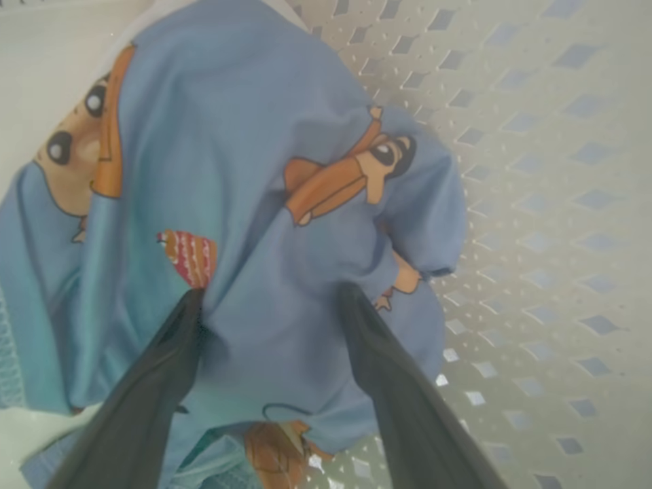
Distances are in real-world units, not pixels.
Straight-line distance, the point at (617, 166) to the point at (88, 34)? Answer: Approx. 15.7 centimetres.
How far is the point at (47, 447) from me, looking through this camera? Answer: Approx. 11.6 centimetres.
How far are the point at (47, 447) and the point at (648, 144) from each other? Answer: Approx. 21.2 centimetres.
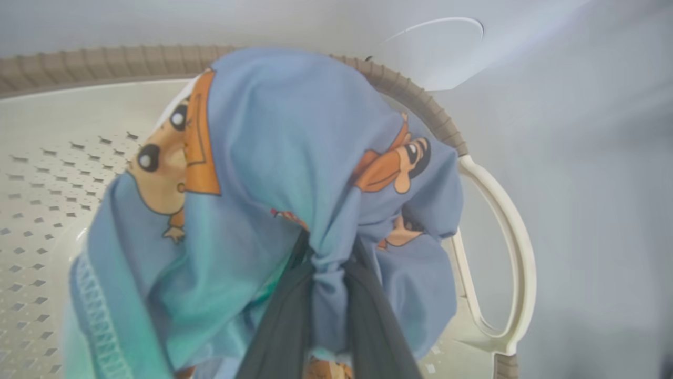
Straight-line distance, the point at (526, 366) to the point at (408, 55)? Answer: Approx. 42.3 centimetres.
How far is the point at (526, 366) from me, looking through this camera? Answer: Approx. 33.3 centimetres.
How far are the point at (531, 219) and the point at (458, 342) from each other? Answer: Approx. 32.9 centimetres.
